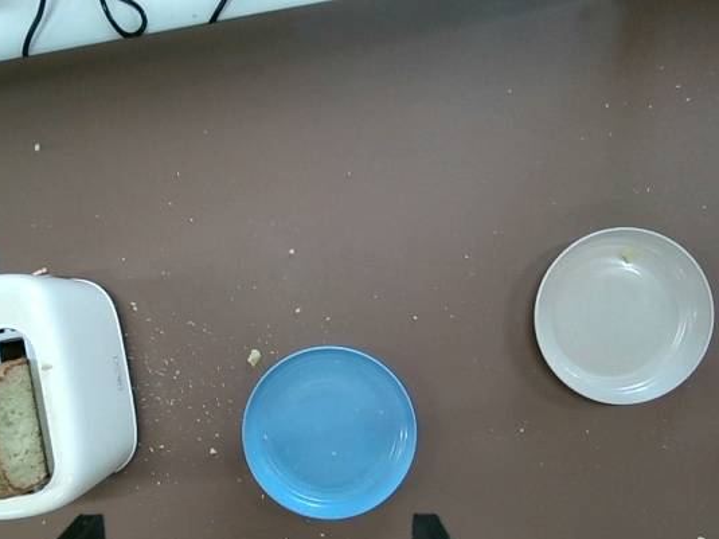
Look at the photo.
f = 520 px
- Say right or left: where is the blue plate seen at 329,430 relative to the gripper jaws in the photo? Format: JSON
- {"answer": "right"}
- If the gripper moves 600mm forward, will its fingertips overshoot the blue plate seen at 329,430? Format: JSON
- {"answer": true}
